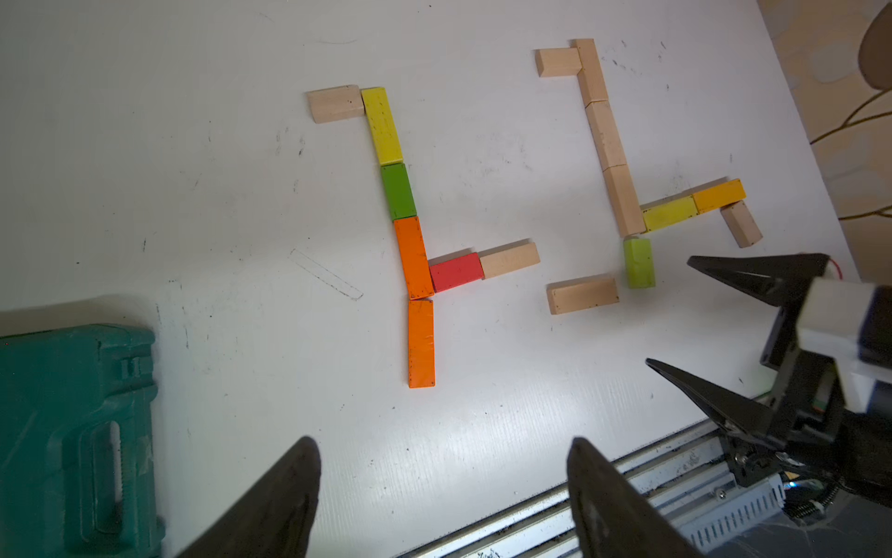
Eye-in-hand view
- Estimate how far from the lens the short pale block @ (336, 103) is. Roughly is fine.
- About 0.37 meters from the camera.
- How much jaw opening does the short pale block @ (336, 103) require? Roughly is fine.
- Approximately 0.04 meters.
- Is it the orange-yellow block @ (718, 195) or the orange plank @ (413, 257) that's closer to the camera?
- That would be the orange plank.
